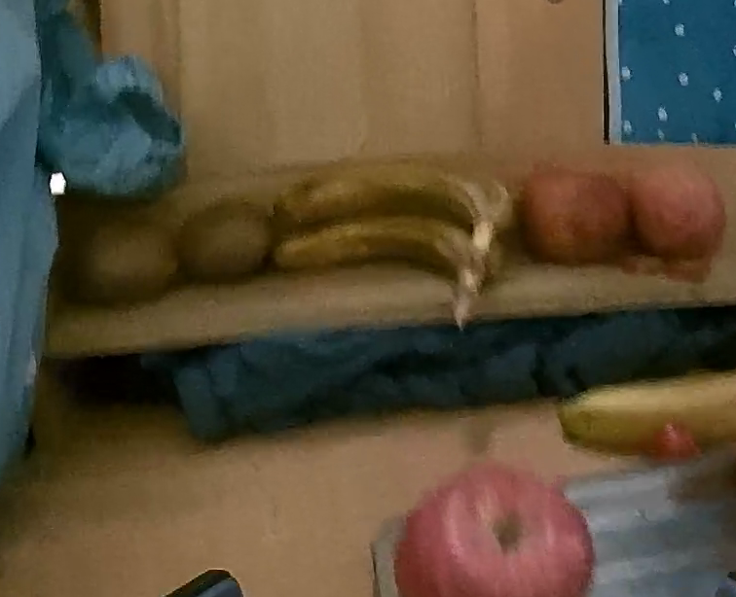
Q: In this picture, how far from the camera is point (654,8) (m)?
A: From the lens, point (654,8) is about 0.457 metres away.
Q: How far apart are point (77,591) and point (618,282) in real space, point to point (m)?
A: The estimated distance from point (618,282) to point (77,591) is 0.327 metres.
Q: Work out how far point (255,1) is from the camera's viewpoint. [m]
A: From the lens, point (255,1) is about 0.467 metres away.
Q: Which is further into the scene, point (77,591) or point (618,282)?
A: Ranking point (77,591) and point (618,282) by depth, the farther comes out as point (618,282).
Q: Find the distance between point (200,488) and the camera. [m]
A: The distance between the lens and point (200,488) is 0.350 metres.
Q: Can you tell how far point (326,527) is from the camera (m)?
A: The z-distance from the camera to point (326,527) is 0.309 metres.
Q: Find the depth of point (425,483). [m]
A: Point (425,483) lies at roughly 0.338 metres from the camera.
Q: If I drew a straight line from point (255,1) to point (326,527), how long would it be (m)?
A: Point (255,1) and point (326,527) are 0.347 metres apart.
